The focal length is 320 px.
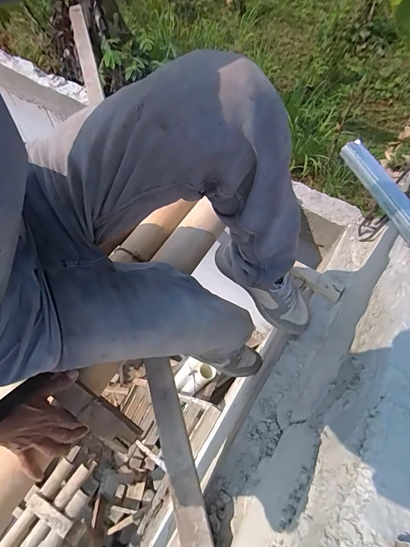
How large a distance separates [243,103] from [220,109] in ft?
0.073

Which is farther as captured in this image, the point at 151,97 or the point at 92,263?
the point at 92,263

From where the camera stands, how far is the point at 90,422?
51.0cm

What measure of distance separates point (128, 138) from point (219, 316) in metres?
0.371

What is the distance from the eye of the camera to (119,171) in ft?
1.104

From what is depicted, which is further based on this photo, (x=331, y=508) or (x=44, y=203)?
(x=44, y=203)

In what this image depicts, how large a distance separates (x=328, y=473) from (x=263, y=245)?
312mm

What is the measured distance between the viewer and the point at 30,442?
49.4 centimetres

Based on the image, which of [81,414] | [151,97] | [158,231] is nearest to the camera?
[151,97]

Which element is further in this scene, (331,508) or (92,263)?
(92,263)

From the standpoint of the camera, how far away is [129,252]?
26.43 inches

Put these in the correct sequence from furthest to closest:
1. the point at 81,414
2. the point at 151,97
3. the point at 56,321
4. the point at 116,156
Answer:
the point at 81,414 → the point at 56,321 → the point at 116,156 → the point at 151,97

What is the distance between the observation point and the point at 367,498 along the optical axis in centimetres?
31.7

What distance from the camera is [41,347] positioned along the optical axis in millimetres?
439

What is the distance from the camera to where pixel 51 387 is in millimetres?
507

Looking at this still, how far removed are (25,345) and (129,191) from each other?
25.4 centimetres

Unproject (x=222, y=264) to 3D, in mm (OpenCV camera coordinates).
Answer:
(37, -20, 680)

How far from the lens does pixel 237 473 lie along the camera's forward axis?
25.02 inches

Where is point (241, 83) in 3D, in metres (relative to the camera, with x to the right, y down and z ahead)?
(0.029, -0.154, 0.260)

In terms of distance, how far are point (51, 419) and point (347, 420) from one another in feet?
1.414

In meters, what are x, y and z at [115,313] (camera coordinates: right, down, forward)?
(-0.132, 0.059, 0.473)

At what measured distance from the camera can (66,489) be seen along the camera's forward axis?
1.734 m

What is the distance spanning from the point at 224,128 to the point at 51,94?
3.672ft
